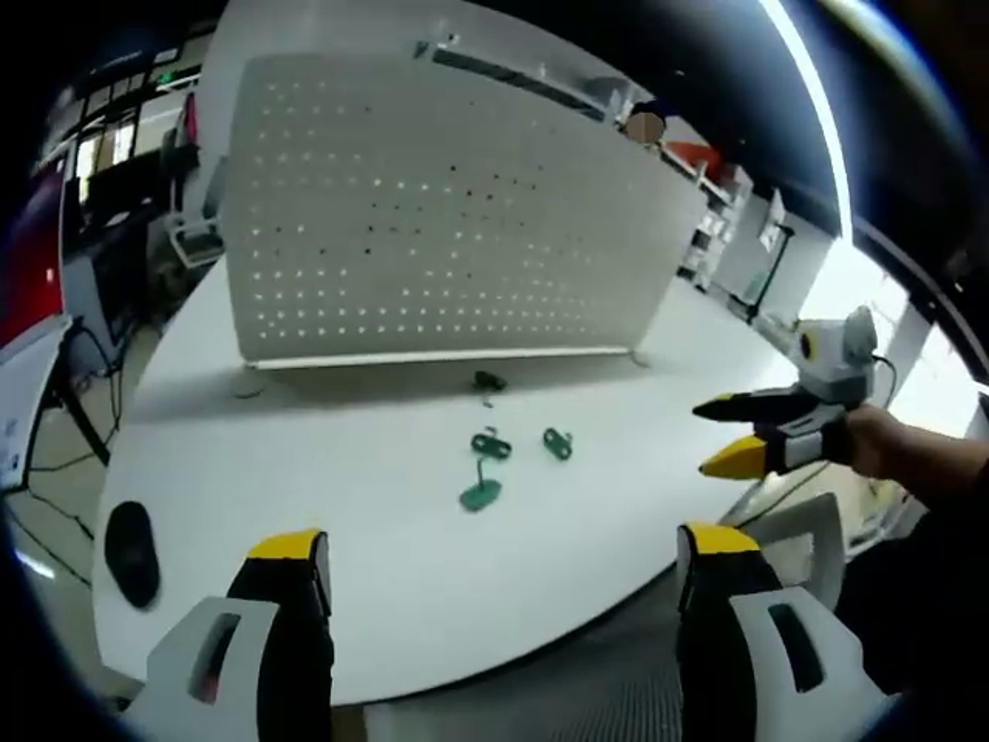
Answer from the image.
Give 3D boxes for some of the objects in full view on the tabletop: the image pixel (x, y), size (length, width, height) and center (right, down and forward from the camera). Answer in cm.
1. green plastic part: [493, 447], [4.1, 1.4, 1.7], [-0.5, 8.3, 34.8] cm
2. green plastic part: [560, 445], [4.0, 1.7, 1.9], [7.3, 8.6, 37.7] cm

